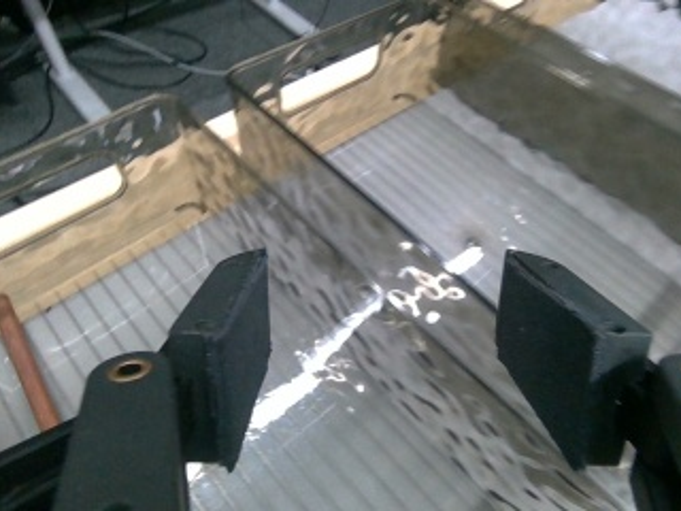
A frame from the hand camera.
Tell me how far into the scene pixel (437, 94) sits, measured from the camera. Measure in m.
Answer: around 0.346 m
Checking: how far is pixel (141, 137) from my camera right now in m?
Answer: around 0.225 m
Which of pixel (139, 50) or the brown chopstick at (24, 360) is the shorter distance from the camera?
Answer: the brown chopstick at (24, 360)
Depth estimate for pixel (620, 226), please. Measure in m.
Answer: around 0.280 m
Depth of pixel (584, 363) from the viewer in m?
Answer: around 0.072 m
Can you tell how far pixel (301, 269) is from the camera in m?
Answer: around 0.217 m
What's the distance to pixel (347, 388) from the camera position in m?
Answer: around 0.219 m
